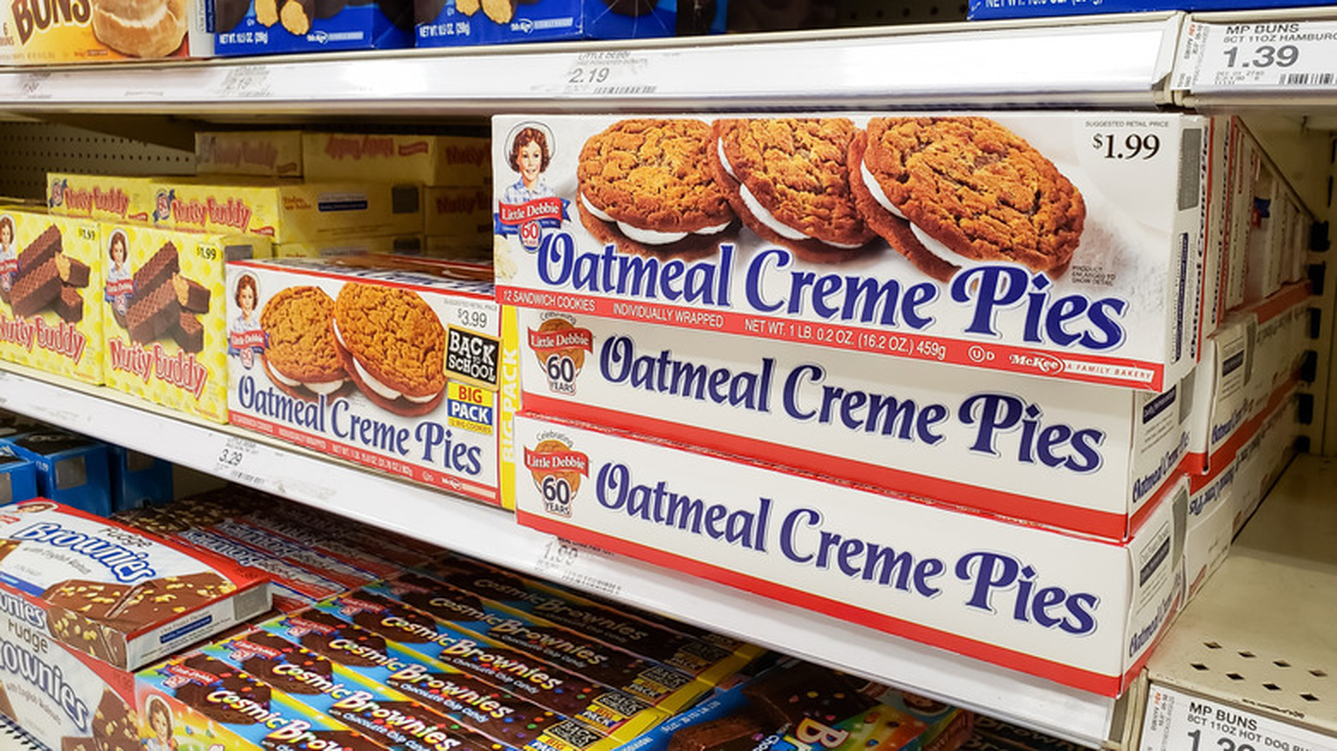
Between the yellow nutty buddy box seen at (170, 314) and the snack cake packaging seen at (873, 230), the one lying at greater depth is the yellow nutty buddy box.
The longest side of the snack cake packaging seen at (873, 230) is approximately 0.305 m.
